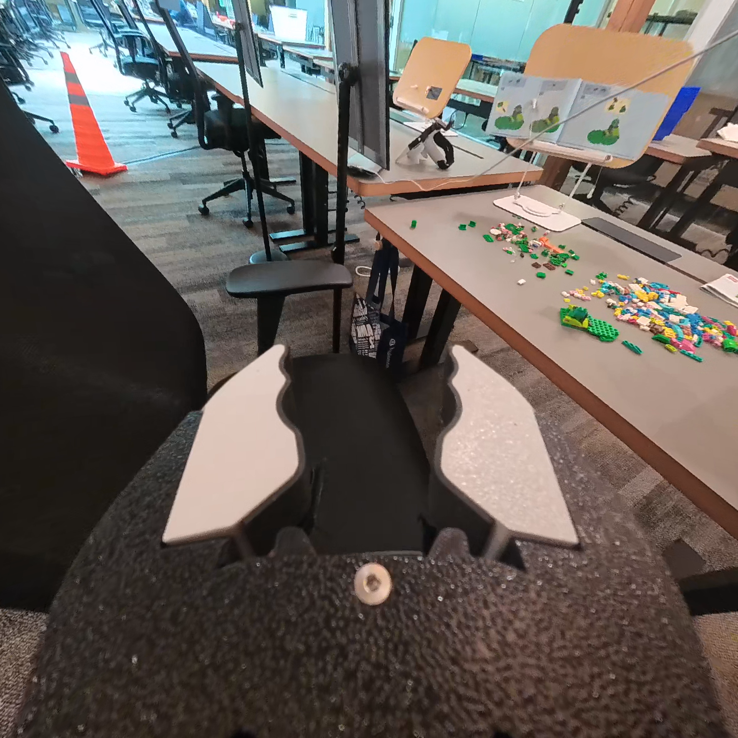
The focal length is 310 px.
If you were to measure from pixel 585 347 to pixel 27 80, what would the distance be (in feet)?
17.160

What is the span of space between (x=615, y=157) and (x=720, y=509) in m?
0.839

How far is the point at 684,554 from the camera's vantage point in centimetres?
99.7

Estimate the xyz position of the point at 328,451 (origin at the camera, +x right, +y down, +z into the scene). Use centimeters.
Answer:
(-8.0, 16.4, 61.3)

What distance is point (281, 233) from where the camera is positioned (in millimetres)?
2131

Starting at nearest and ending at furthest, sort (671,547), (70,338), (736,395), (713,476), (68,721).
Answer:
(68,721)
(70,338)
(713,476)
(736,395)
(671,547)

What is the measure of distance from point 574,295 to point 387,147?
502 mm

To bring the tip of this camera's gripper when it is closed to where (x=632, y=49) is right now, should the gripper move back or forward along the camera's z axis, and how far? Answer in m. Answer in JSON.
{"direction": "forward", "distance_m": 0.549}

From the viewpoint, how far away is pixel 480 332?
165.4 centimetres

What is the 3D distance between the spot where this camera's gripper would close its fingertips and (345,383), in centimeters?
58.8

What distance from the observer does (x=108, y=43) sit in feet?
15.074

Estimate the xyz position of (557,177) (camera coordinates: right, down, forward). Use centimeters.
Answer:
(175.0, -177.8, 286.8)

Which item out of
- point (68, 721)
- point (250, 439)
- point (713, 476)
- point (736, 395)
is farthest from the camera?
point (736, 395)

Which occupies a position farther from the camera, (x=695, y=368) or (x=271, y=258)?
(x=271, y=258)

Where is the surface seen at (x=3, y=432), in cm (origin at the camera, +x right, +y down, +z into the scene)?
(-30.2, 5.2, 25.5)

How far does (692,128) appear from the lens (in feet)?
9.801

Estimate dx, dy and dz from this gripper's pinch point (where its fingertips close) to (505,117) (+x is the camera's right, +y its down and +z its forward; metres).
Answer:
(0.359, -0.652, 0.670)

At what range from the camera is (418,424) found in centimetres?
123.3

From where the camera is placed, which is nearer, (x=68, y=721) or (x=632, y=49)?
(x=68, y=721)

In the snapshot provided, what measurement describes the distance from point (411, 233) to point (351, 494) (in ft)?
1.989

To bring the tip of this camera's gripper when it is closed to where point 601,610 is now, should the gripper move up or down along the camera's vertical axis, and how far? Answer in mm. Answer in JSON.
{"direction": "down", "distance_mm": 48}

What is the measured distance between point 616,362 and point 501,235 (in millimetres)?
439

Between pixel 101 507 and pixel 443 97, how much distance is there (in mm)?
1550

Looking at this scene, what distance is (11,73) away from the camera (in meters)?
2.837

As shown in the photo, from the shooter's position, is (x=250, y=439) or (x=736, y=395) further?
(x=736, y=395)

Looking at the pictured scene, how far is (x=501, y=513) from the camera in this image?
64 millimetres

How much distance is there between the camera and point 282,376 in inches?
4.11
